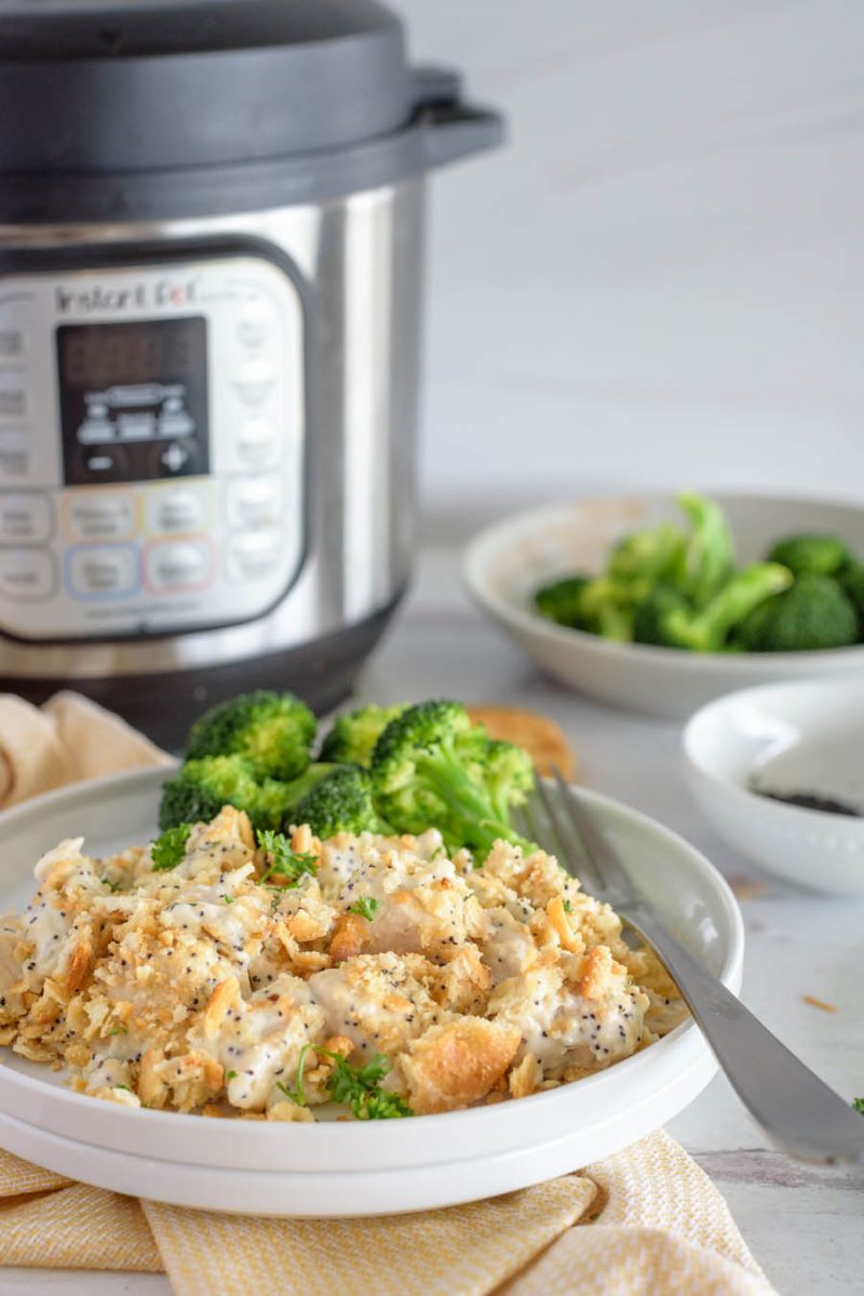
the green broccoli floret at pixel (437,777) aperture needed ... 0.042 m
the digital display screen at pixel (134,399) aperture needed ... 0.058 m
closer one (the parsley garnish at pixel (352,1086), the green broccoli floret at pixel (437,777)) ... the parsley garnish
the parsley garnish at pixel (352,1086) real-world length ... 0.033 m
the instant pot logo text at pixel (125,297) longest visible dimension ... 0.048 m
